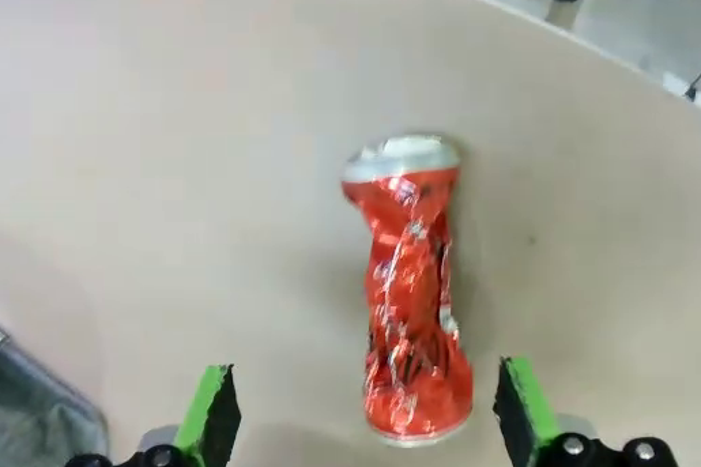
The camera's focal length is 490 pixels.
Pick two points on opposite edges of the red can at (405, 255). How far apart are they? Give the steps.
Real span ≈ 12.9 cm
Opposite edges: (399, 137), (417, 444)
Span in pixels = √((417 - 399)² + (444 - 137)²) = 308 px
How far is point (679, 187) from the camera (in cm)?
20.3
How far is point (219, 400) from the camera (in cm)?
12.1
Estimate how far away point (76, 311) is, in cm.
27.2
